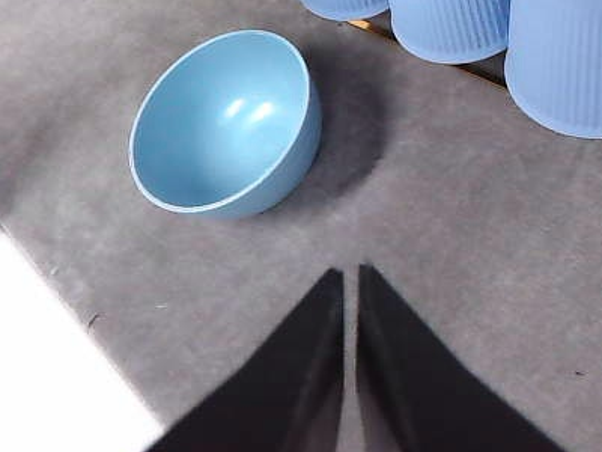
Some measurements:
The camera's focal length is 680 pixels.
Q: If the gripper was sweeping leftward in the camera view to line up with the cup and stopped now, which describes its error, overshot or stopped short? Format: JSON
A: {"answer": "overshot"}
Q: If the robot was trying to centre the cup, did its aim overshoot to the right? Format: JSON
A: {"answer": "no"}
